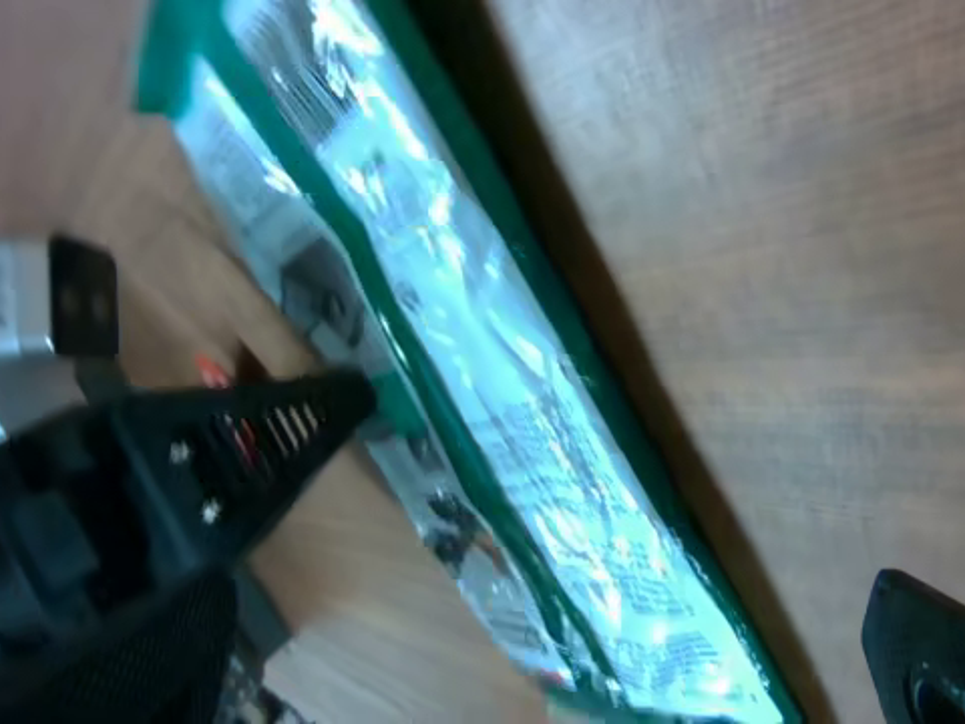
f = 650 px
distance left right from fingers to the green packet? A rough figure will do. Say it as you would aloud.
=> Two inches left
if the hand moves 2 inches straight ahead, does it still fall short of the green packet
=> Yes
